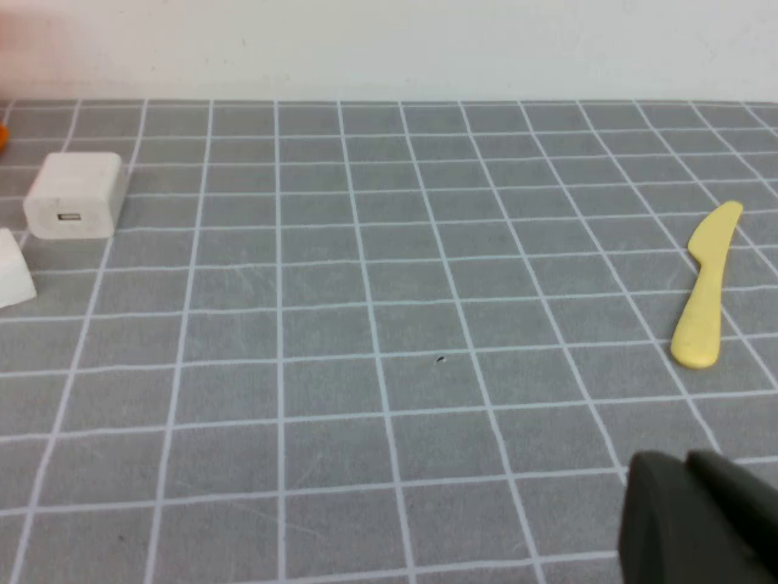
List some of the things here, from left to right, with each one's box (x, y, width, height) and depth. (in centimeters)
white box: [23, 152, 105, 88], 42.5 cm
yellow plastic knife: [670, 201, 73, 168], 40.1 cm

